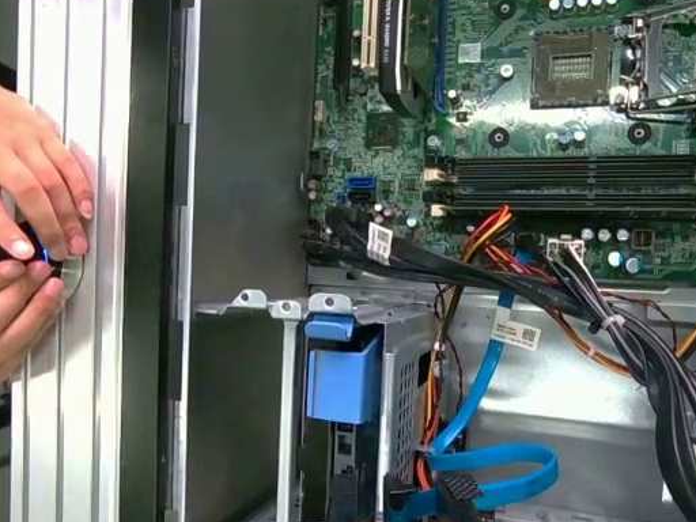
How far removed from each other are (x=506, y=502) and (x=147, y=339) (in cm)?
15.1

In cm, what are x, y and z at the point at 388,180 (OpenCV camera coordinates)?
(2.5, -5.0, 34.1)

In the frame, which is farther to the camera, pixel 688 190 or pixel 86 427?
pixel 86 427

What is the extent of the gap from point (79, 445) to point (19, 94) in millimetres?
308

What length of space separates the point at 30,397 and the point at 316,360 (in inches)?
15.28

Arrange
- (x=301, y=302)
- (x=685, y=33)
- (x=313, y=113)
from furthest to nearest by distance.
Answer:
(x=313, y=113) > (x=685, y=33) > (x=301, y=302)

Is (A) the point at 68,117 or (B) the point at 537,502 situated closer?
(B) the point at 537,502

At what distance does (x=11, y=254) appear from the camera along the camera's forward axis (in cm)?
39.9

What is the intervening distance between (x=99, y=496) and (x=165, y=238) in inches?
13.34

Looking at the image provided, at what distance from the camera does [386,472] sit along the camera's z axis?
204 millimetres

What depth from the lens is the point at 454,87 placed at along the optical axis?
0.328 m

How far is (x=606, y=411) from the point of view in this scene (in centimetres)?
30.6

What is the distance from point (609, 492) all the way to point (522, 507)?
52 millimetres

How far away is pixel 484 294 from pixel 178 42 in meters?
0.217

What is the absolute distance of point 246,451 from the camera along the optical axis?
28.9 cm

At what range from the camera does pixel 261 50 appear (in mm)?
284

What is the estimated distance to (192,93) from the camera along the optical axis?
0.702 feet

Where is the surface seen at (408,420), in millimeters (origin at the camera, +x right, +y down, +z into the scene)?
(27, 72, 238)

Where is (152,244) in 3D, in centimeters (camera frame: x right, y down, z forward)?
(-7.5, -0.6, 21.0)

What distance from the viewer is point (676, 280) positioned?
0.282 meters

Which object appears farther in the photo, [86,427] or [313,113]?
[86,427]

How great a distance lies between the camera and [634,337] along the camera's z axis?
0.764ft

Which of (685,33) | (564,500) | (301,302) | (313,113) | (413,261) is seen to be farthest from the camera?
(313,113)
